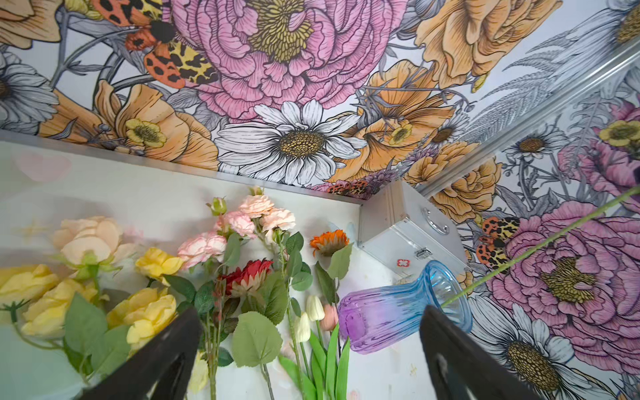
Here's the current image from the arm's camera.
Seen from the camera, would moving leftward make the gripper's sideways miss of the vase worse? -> yes
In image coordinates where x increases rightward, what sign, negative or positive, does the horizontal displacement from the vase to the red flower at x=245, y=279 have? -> negative
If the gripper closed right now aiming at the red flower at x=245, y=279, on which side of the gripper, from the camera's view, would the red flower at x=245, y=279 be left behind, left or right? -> left
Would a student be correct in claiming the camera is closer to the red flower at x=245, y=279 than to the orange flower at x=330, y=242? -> yes
